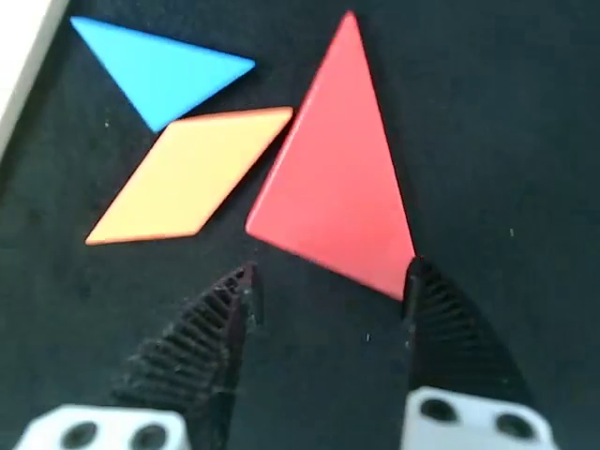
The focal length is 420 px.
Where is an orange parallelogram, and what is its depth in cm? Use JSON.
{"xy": [193, 173], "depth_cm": 13.3}
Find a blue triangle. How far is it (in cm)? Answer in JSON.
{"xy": [159, 65], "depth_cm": 11.8}
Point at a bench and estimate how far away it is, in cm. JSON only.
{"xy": [524, 113], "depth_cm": 13.3}
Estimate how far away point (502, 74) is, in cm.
12.8
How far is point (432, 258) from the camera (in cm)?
15.4
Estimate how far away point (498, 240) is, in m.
0.15
